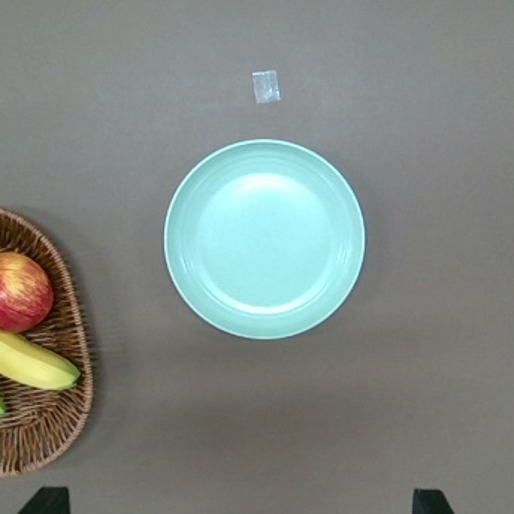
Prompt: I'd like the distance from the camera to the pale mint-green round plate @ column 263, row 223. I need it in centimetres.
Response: 58.9 cm

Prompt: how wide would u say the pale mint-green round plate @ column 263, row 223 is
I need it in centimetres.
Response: 19.6 cm

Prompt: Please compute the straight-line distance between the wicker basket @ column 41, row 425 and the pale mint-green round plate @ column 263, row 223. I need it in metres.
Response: 0.312 m

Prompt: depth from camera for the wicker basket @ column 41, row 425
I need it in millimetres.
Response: 599 mm

